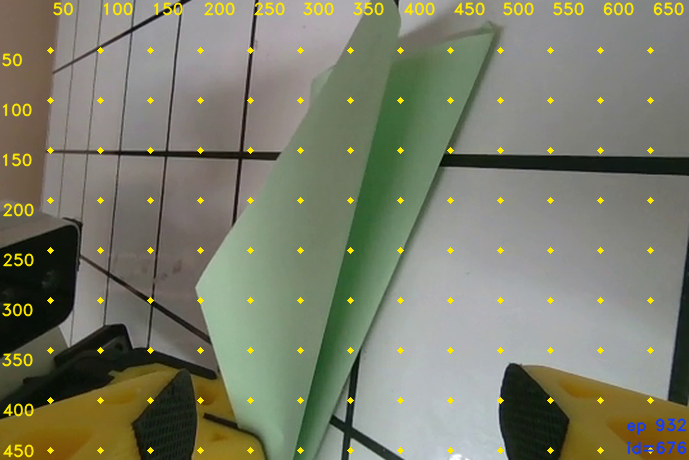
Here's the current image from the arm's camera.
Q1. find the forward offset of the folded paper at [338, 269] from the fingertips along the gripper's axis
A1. Approximately 6.6 centimetres.

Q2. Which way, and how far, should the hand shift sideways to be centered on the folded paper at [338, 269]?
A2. Left: 0.2 centimetres.

